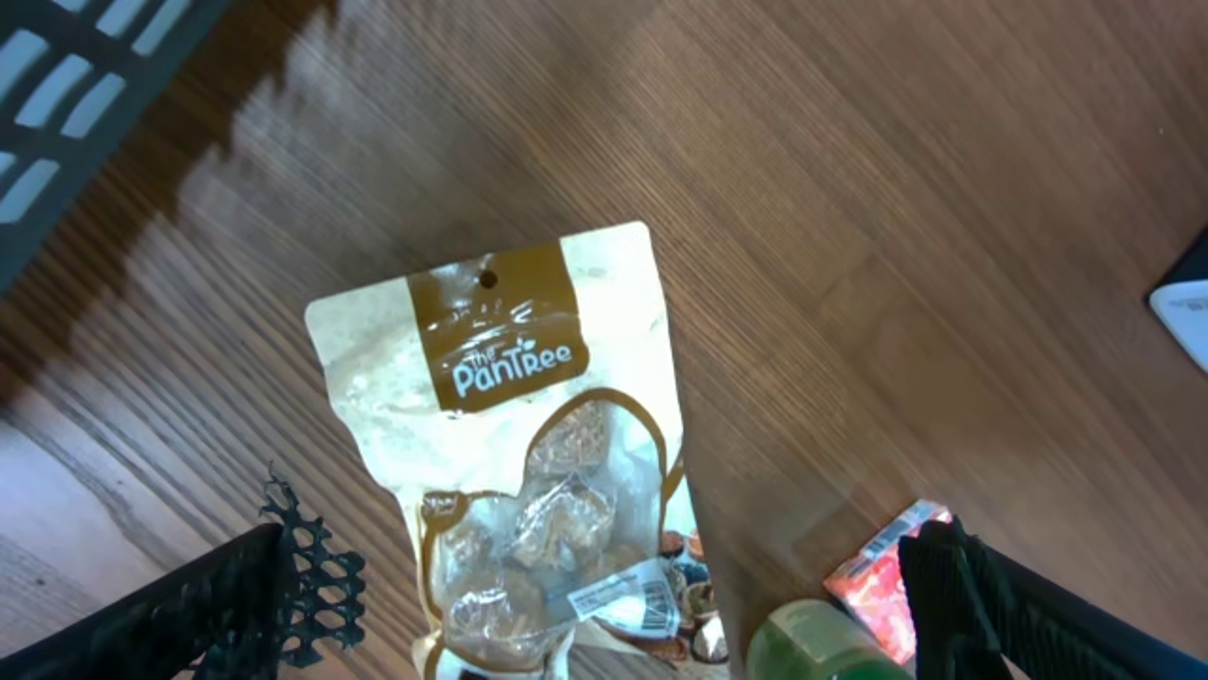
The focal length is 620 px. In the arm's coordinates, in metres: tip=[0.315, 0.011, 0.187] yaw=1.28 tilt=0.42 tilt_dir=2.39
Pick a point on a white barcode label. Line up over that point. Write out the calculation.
White barcode label: at (627, 601)
Spot straight below the gripper: (523, 386)
Gap right in the image ≈ 0.045 m
Gap up in the image ≈ -0.095 m
Image right, in the arm's axes = (cos(yaw), sin(yaw)) = (cos(1.28), sin(1.28)) = (0.287, 0.958)
Image up, in the arm's axes = (-sin(yaw), cos(yaw)) = (-0.958, 0.287)
Move = gap right · image right + gap up · image up = 0.045 · (0.287, 0.958) + (-0.095) · (-0.958, 0.287) = (0.104, 0.016) m
Goal = tip + move = (0.315, 0.011) + (0.104, 0.016) = (0.419, 0.027) m
Distance to move = √(0.104² + 0.016²) = 0.105 m
Lined up to begin with (within 0.02 m)? 0.105 ≥ 0.02, so no
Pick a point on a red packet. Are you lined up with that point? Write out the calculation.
Red packet: at (865, 586)
Spot straight below the gripper: (523, 386)
Gap right in the image ≈ 0.185 m
Gap up in the image ≈ -0.115 m
Image right, in the arm's axes = (cos(yaw), sin(yaw)) = (cos(1.28), sin(1.28)) = (0.287, 0.958)
Image up, in the arm's axes = (-sin(yaw), cos(yaw)) = (-0.958, 0.287)
Move = gap right · image right + gap up · image up = 0.185 · (0.287, 0.958) + (-0.115) · (-0.958, 0.287) = (0.163, 0.144) m
Goal = tip + move = (0.315, 0.011) + (0.163, 0.144) = (0.478, 0.155) m
Distance to move = √(0.163² + 0.144²) = 0.217 m
Lined up (within 0.02 m)? 0.217 ≥ 0.02, so no
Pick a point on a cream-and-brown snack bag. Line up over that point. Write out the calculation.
Cream-and-brown snack bag: at (497, 356)
Spot straight below the gripper: (523, 386)
Gap right in the image ≈ -0.011 m
Gap up in the image ≈ 0.013 m
Image right, in the arm's axes = (cos(yaw), sin(yaw)) = (cos(1.28), sin(1.28)) = (0.287, 0.958)
Image up, in the arm's axes = (-sin(yaw), cos(yaw)) = (-0.958, 0.287)
Move = gap right · image right + gap up · image up = -0.011 · (0.287, 0.958) + 0.013 · (-0.958, 0.287) = (-0.016, -0.007) m
Goal = tip + move = (0.315, 0.011) + (-0.016, -0.007) = (0.299, 0.004) m
Distance to move = √((-0.016)² + (-0.007)²) = 0.017 m
Lined up to begin with (within 0.02 m)? 0.017 < 0.02, so yes
